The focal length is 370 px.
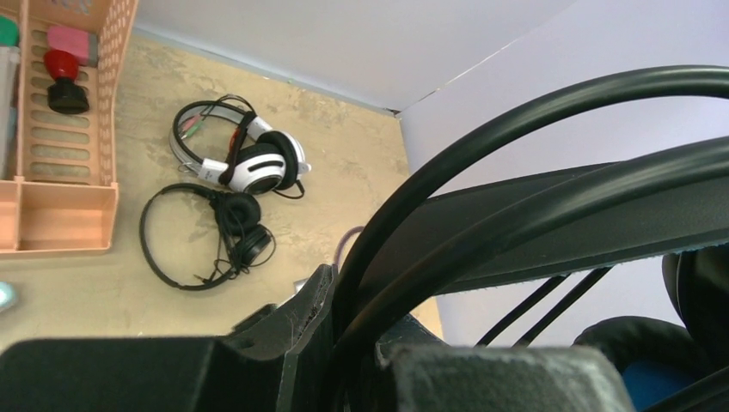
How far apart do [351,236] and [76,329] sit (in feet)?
1.553

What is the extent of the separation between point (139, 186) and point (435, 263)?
0.567 meters

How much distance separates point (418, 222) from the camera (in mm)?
108

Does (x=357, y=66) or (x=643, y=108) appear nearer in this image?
(x=643, y=108)

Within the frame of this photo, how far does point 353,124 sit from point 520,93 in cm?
38.4

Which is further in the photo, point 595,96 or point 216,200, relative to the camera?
point 216,200

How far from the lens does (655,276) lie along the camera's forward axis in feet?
2.043

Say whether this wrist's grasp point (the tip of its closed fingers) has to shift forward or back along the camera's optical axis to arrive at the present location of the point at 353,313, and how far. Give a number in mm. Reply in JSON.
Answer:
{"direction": "back", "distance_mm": 51}

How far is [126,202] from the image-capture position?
0.508 meters

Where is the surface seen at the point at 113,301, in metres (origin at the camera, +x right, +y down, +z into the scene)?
(-0.327, 0.118, 0.466)

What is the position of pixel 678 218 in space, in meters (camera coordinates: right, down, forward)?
(0.069, 0.002, 0.082)

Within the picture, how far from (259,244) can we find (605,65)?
711mm

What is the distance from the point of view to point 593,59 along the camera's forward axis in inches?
27.98

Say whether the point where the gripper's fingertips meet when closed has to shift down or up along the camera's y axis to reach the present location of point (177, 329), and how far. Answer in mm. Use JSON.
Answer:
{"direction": "down", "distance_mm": 141}

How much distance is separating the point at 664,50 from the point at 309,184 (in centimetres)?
68.1

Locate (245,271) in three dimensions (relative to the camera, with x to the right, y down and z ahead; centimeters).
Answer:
(-20.3, 10.1, 60.0)

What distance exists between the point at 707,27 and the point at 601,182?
0.785m

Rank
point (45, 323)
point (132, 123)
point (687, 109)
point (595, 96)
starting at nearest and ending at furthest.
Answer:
1. point (595, 96)
2. point (45, 323)
3. point (132, 123)
4. point (687, 109)

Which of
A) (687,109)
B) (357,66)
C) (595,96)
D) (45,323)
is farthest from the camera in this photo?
(357,66)

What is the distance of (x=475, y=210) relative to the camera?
0.342 feet

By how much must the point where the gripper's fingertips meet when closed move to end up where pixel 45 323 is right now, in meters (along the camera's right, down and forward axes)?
(-0.364, 0.105, 0.269)

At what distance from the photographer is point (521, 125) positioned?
0.275 ft

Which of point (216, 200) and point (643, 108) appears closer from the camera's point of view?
point (216, 200)

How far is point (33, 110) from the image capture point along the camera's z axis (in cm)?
46.0

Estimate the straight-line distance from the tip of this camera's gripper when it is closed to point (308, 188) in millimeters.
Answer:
606

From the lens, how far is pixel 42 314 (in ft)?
1.371

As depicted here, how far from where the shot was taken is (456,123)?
92.4 centimetres
